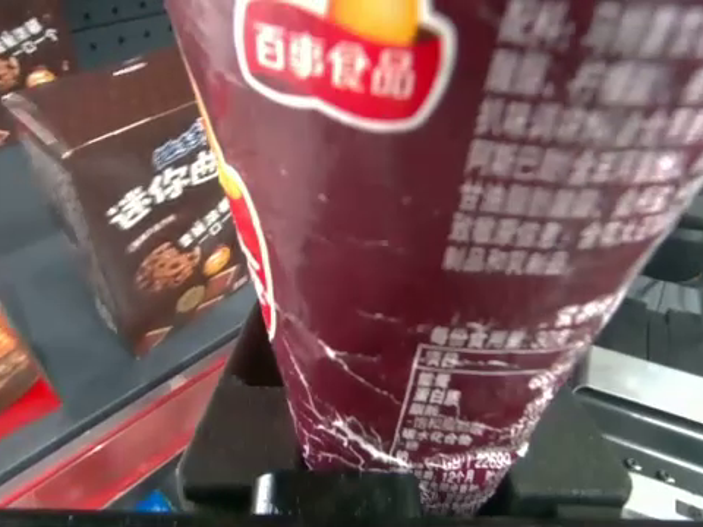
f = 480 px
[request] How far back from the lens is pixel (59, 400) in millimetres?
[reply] Roughly 237mm.
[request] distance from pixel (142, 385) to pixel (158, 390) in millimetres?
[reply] Roughly 9mm.
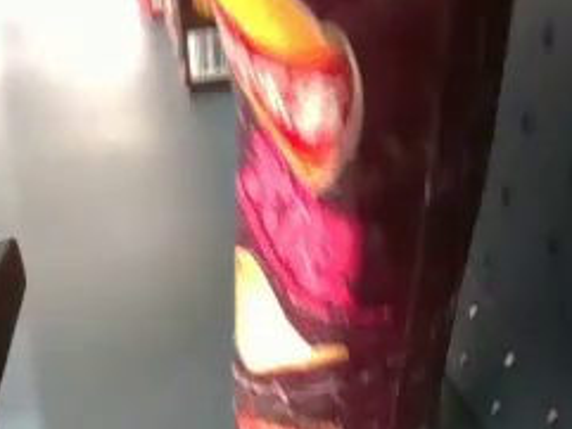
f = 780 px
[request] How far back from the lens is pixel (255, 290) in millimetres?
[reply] Roughly 198mm.
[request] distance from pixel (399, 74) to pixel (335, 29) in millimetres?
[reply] Roughly 15mm.
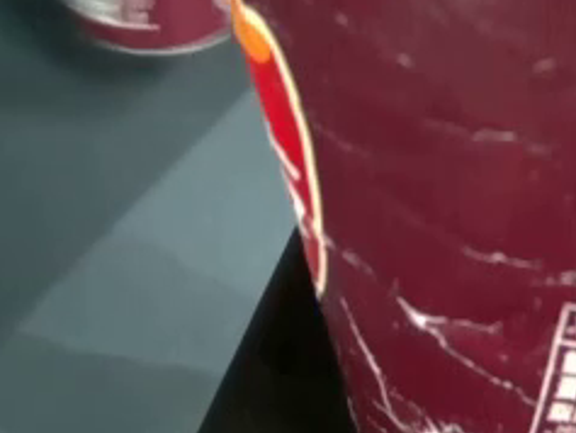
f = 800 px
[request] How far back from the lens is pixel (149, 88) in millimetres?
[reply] Roughly 336mm.
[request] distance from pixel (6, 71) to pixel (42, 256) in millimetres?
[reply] Roughly 90mm.
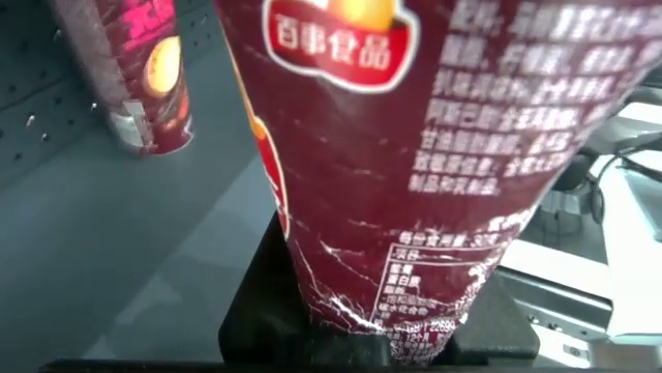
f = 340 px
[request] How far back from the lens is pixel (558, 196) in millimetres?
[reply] Roughly 480mm.
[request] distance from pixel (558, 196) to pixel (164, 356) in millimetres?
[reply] Roughly 515mm.
